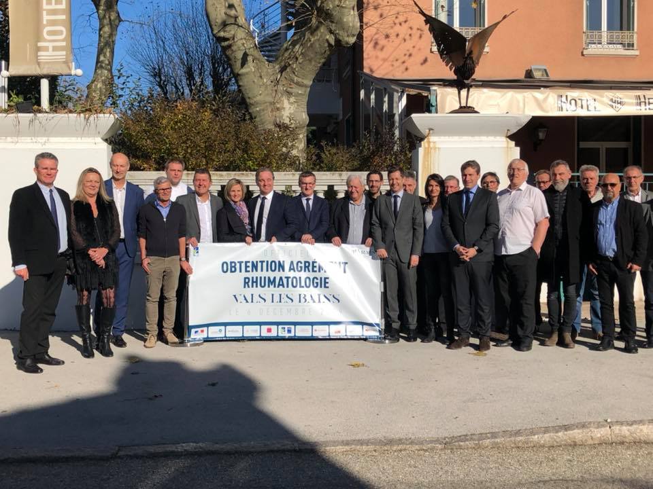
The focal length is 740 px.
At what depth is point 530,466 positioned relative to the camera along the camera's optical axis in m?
4.75

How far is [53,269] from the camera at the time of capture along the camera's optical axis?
275 inches

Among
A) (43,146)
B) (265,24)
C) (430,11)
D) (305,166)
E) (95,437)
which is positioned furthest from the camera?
(265,24)

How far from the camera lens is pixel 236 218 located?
8.23 metres

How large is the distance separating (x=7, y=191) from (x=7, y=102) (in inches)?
53.3

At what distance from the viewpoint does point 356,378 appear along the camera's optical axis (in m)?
6.71

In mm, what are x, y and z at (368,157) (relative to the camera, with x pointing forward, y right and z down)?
(10680, 600, -1254)

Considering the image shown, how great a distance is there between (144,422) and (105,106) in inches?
207

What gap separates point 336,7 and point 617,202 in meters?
6.21

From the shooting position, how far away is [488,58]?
18.3m

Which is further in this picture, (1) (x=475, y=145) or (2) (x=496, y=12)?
(2) (x=496, y=12)

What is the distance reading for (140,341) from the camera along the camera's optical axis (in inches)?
327

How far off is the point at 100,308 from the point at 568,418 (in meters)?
4.68

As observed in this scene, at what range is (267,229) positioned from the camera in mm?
8328

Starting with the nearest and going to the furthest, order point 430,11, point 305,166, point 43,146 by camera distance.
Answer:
point 43,146
point 305,166
point 430,11

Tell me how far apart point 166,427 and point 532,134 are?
1470 centimetres

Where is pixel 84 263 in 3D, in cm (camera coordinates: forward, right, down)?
(731, -238, 19)

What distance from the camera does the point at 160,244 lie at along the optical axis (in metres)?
7.79

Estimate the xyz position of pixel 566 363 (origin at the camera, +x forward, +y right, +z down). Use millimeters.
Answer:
(7234, 2336, 1153)

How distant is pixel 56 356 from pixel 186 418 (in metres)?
2.70

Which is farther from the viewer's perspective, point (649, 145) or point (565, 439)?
point (649, 145)

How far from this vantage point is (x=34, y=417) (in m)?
5.60
